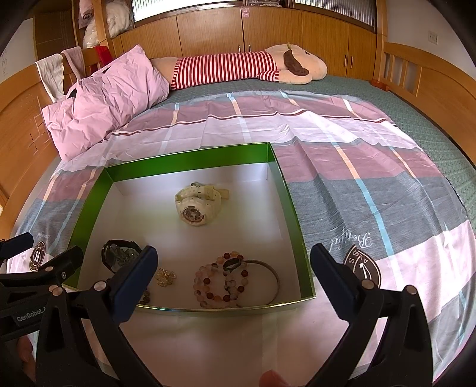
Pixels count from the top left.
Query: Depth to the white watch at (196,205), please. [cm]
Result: 22.8 cm
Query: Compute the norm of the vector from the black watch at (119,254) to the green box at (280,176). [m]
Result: 0.240 m
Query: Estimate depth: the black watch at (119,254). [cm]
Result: 21.2 cm
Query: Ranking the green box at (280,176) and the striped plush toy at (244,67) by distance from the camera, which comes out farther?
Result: the striped plush toy
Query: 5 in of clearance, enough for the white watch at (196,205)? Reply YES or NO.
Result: YES
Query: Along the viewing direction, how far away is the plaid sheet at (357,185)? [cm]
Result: 27.7 cm
